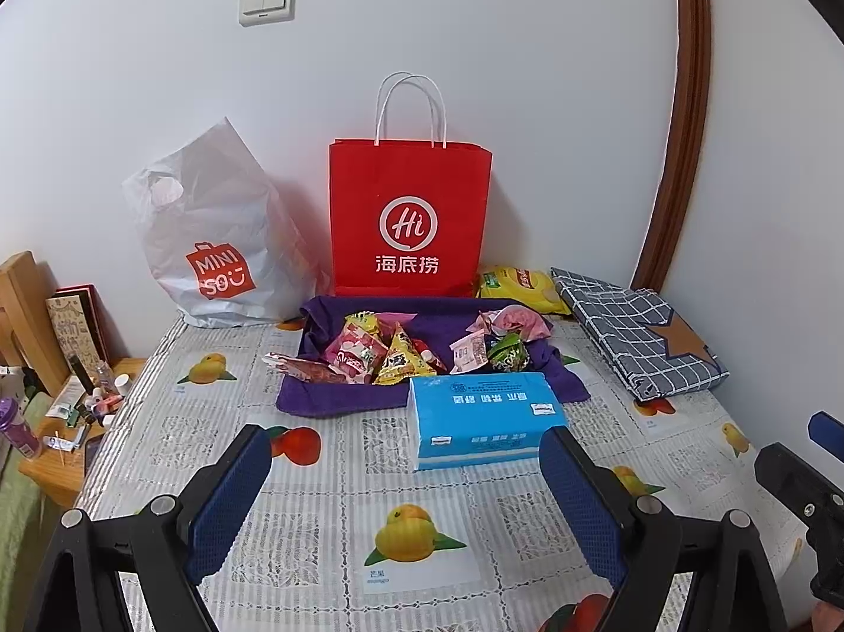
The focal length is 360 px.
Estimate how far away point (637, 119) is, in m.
0.52
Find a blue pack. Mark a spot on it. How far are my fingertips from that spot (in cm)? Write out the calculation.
Where the fingertips would meet: pixel (404, 424), depth ≈ 13.1 cm
Blue pack: pixel (488, 416), depth ≈ 33.7 cm
Forward = object depth - fingertip depth = 33.7 - 13.1 = 20.6 cm
Right of the fingertips ≈ 8.1 cm
Down from the fingertips ≈ 4.9 cm
Total distance = sqrt(forward^2 + right^2 + down^2) = sqrt(20.6^2 + 8.1^2 + 4.9^2) = 22.7 cm
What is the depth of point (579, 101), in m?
0.51
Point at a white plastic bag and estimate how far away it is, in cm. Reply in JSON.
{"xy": [222, 243], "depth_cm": 44.4}
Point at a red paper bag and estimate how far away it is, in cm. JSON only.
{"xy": [406, 203], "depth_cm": 50.0}
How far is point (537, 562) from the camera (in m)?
0.26
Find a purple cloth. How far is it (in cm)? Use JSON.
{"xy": [442, 321], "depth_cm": 57.6}
